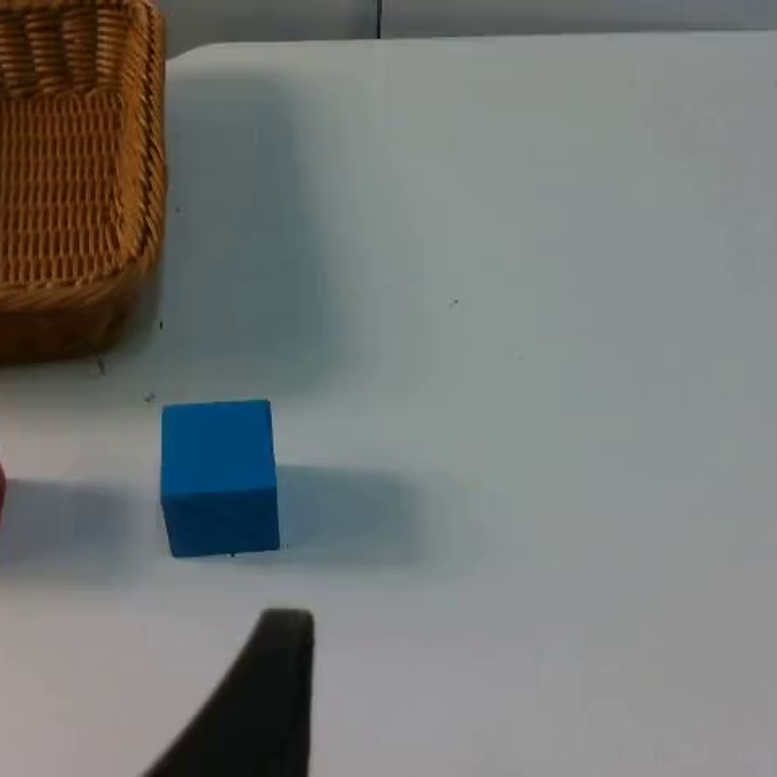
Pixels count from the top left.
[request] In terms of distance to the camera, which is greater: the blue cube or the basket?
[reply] That would be the basket.
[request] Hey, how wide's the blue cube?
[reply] That'd be about 49 millimetres.
